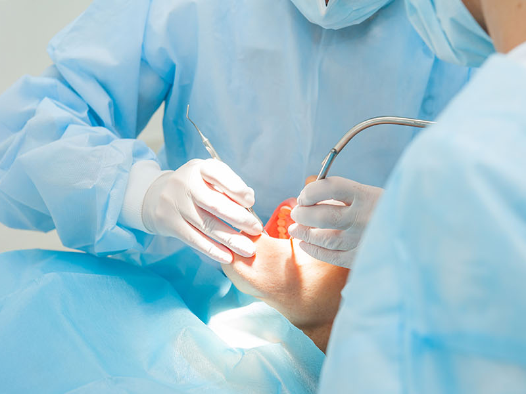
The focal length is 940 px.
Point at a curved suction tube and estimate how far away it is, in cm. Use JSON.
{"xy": [362, 129], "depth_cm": 90.3}
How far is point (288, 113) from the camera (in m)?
1.082
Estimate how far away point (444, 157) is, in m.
0.506
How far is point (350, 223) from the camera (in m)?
0.942
